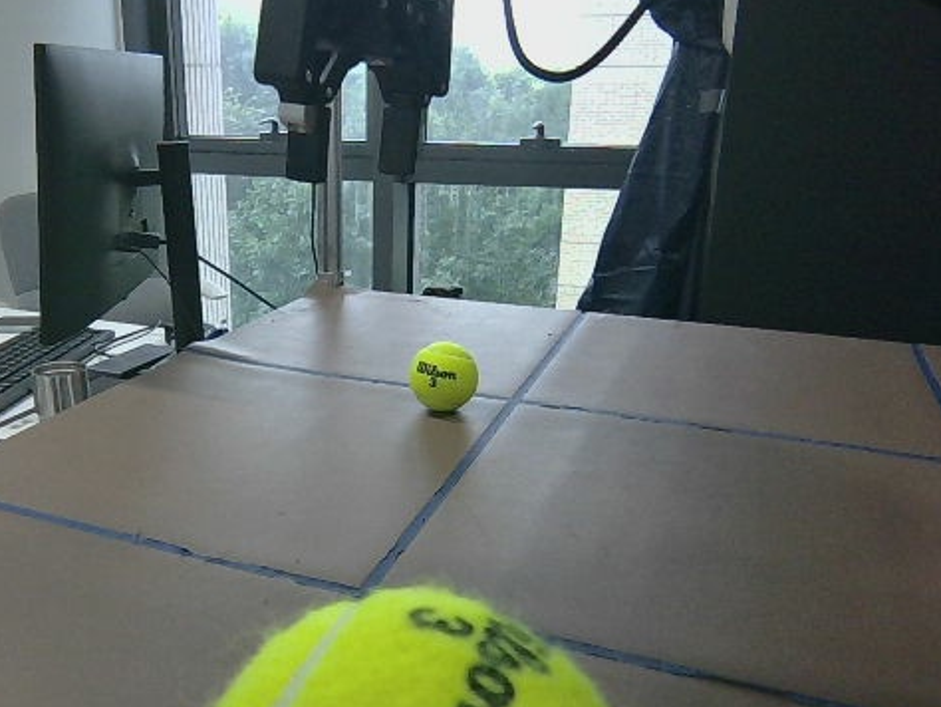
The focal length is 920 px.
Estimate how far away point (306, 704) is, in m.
0.151
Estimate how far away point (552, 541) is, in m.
0.667
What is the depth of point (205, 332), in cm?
129.2
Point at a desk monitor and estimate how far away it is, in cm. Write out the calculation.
Position in the image: (106, 155)
Edge pixels: (114, 52), (120, 300)
Size in the image = sqrt((120 - 114)**2 + (300 - 52)**2) = 248 px
Real size ~ 30.8 cm
Distance from the camera = focal length * real size / size in the image = 920 * 30.8 / 248 = 114.3 cm
